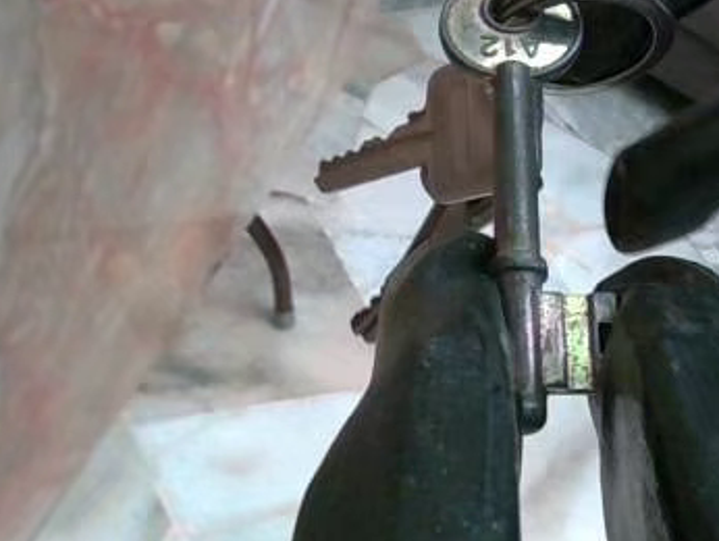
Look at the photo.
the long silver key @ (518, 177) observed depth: 99mm
